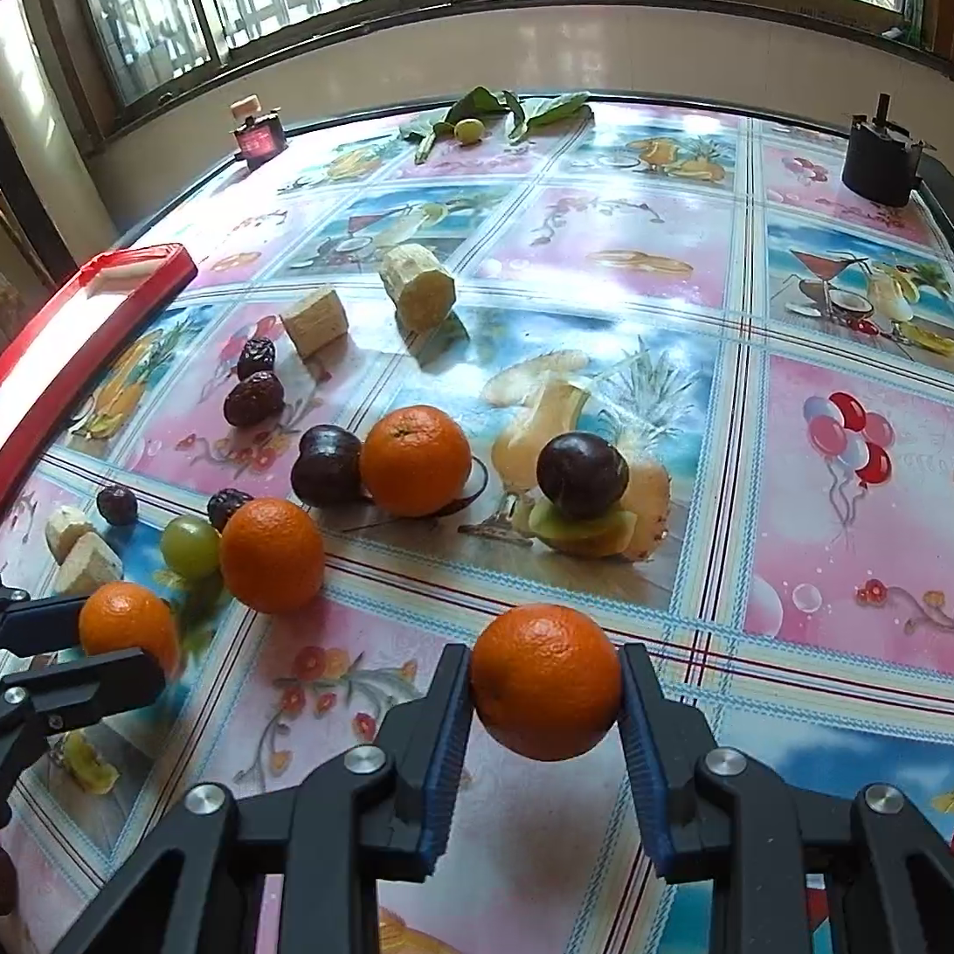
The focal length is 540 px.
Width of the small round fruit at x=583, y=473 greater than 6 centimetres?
No.

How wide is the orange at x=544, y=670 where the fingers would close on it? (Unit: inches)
1.2 inches.

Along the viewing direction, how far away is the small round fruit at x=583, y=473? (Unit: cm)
15.8 centimetres.

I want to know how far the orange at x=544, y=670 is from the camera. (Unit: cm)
10.0 centimetres.

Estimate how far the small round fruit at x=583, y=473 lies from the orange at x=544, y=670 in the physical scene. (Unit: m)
0.074 metres.

